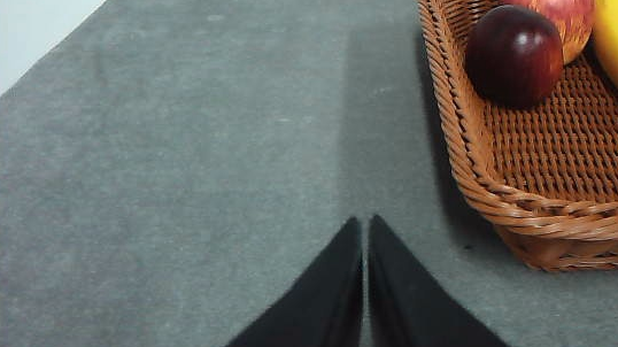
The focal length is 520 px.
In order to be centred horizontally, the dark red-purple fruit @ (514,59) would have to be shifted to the left.
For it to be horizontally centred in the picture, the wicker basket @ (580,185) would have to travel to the left.
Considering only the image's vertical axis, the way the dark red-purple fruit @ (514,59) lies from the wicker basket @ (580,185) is up.
